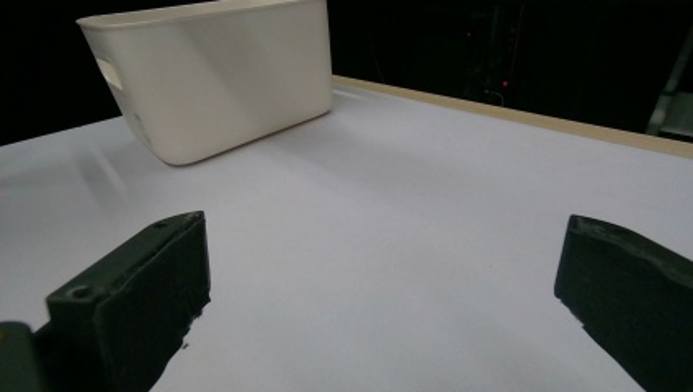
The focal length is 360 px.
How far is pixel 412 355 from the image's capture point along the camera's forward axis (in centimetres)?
18.9

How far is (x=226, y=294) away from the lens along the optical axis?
0.763ft

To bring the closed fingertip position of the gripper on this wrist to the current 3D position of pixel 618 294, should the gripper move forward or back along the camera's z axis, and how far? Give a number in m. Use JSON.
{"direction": "back", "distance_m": 0.038}

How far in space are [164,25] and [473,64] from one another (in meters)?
1.42

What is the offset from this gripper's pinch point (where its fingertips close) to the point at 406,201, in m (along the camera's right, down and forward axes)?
(0.044, -0.001, 0.200)

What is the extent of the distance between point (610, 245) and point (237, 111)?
391 mm

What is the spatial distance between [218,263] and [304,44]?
288 millimetres

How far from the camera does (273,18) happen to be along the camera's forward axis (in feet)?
1.27

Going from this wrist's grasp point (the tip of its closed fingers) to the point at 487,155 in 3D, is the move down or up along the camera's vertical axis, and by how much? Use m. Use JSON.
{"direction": "up", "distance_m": 0.048}

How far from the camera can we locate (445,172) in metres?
0.35

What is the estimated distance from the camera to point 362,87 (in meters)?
0.62

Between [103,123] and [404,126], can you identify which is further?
[103,123]

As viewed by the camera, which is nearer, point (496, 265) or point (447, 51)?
point (496, 265)

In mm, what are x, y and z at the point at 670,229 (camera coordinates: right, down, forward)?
(236, 25, 256)

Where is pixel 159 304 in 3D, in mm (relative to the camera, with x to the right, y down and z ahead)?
(-36, 21, 69)

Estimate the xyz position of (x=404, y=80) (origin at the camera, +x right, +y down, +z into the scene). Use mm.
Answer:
(263, -515, 1591)

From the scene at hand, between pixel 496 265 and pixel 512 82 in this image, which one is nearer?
pixel 496 265

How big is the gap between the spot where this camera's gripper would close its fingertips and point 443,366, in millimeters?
115

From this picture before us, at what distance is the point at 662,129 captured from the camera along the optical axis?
4.599 feet

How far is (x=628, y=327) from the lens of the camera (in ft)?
0.24

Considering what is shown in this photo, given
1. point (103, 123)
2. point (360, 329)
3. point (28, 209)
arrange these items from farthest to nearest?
point (103, 123)
point (28, 209)
point (360, 329)

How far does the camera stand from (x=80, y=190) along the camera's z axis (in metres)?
0.37

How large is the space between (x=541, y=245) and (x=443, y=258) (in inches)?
2.83

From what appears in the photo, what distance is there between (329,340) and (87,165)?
395 millimetres

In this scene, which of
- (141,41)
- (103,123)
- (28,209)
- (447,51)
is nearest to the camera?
(141,41)

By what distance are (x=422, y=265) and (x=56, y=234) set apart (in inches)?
12.26

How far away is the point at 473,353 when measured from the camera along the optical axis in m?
0.19
